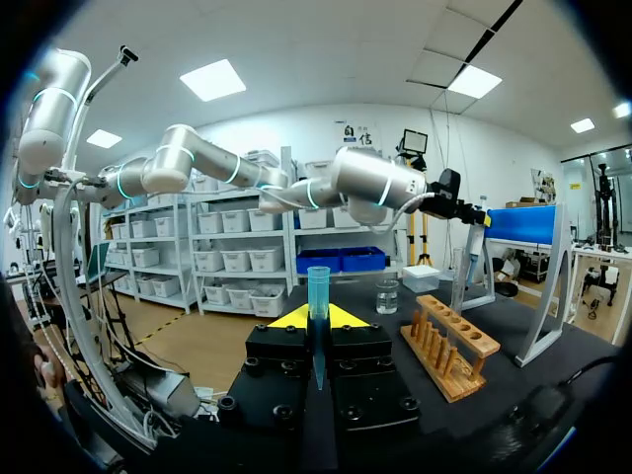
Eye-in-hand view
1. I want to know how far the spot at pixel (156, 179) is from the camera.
approximately 0.40 m
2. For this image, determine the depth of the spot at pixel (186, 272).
approximately 2.32 m
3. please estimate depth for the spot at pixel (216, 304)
approximately 2.12 m
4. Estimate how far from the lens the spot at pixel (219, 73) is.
approximately 1.50 m
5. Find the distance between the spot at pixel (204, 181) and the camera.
approximately 2.03 m
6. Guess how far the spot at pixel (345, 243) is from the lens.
approximately 2.52 m
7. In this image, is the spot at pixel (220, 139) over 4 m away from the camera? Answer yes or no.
no
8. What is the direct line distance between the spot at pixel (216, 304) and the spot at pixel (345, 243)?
approximately 1.72 m
